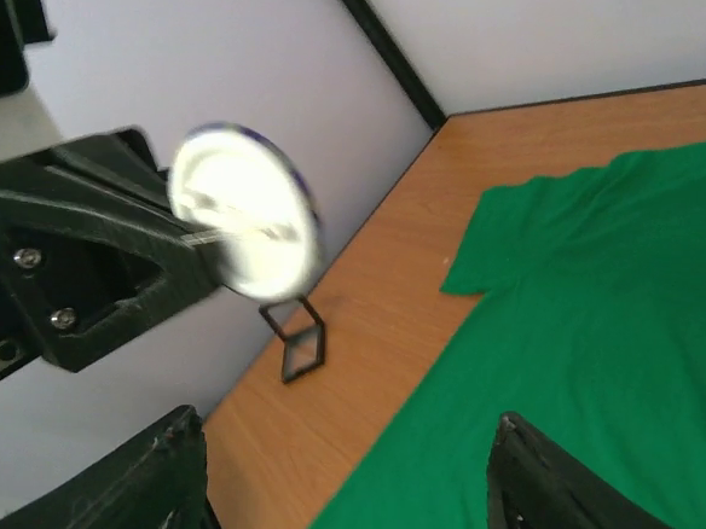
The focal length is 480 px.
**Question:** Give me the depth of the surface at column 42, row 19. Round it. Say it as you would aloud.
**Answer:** Six inches

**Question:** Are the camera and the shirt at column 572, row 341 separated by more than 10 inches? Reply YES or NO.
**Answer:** YES

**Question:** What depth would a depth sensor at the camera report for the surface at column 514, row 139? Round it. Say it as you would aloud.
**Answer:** Twenty-seven inches

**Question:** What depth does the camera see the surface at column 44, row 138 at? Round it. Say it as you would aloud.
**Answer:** Seven inches

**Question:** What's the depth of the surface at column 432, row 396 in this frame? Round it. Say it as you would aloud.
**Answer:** Nineteen inches

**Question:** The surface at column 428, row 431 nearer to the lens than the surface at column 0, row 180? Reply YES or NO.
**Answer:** NO

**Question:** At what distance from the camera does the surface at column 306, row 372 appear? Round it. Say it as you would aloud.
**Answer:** Twenty-five inches

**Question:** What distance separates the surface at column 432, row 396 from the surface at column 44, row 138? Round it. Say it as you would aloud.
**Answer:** Sixteen inches

